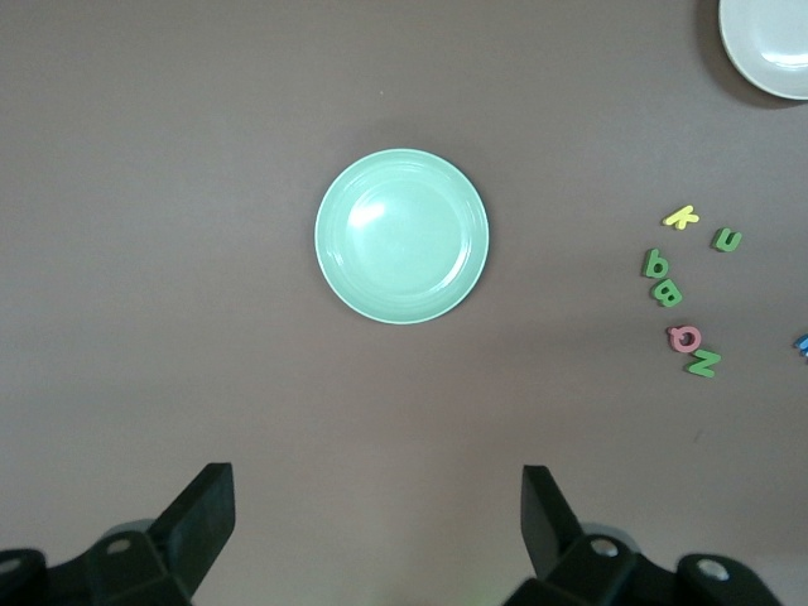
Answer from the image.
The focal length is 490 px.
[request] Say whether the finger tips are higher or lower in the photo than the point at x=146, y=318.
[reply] lower
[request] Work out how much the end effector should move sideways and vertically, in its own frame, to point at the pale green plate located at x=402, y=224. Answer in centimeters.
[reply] right by 0.2, then up by 12.5
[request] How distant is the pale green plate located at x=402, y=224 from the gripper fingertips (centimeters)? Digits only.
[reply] 44.6
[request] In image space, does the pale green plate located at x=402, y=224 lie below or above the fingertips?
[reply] above
